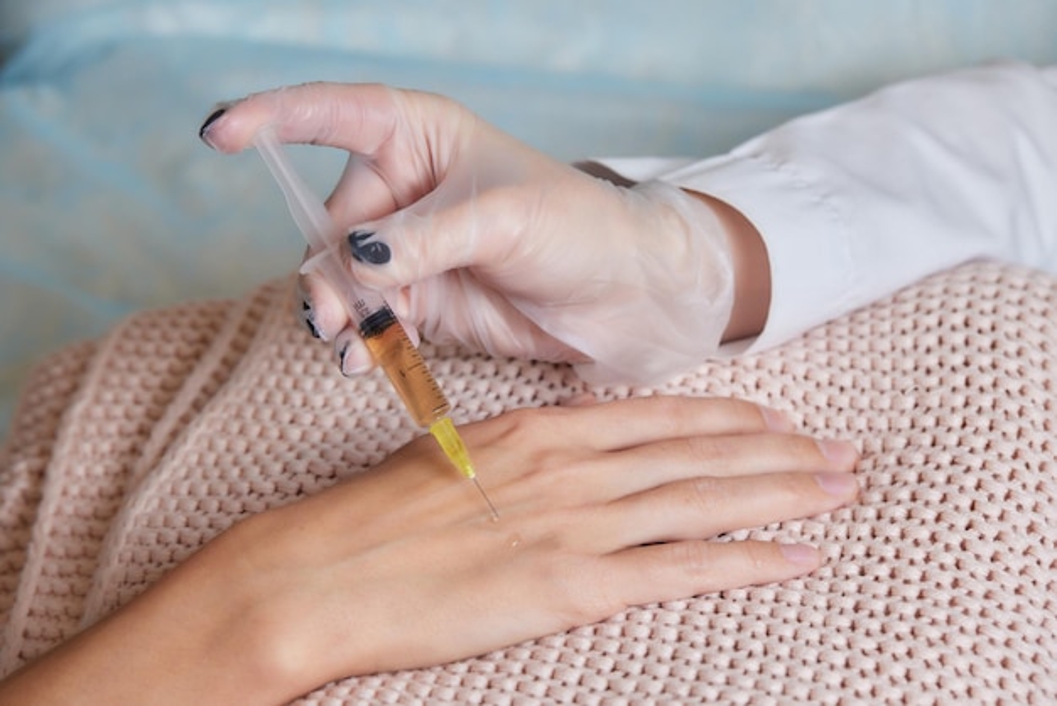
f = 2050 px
### Which is the far one, point (934,206) or the white latex glove?
point (934,206)

### Work out how far the syringe is from the camera's viewpoint. A rough figure will do.
65 cm

### How far off is point (433,152) from whoever took this picture? A rough figure will do.
68 cm

### How far away from the viewer does point (492,298) sit? A rough figure will do.
71 cm

### How far is point (899,580) from where the picture was taken? A rough figure will do.
65 cm

### I'd like to know the distance between the syringe at (368,313) and the white latex glove at (500,235). A rough figure will do.
5 cm

